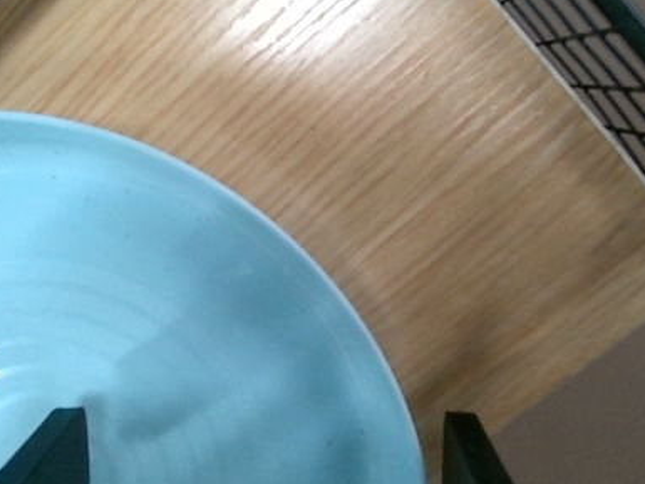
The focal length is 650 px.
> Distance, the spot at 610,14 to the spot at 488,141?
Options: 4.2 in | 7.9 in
4.2 in
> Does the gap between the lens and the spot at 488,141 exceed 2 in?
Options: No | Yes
Yes
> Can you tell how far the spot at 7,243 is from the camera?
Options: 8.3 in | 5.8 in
5.8 in
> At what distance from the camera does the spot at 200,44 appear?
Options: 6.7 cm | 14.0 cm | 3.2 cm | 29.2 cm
14.0 cm
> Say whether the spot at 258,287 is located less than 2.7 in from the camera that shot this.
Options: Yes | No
No
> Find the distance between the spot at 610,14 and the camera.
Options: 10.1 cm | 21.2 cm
21.2 cm
